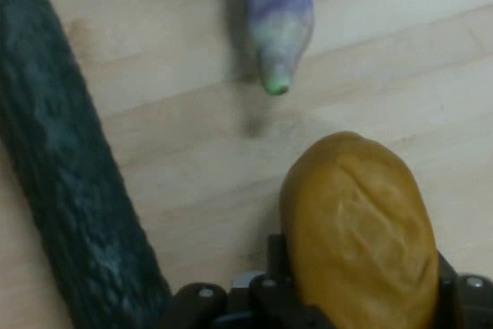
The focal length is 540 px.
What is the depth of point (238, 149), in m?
0.213
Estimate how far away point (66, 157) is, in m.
0.181
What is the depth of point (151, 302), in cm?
17.7
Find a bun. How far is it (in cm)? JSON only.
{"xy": [358, 237], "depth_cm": 13.7}
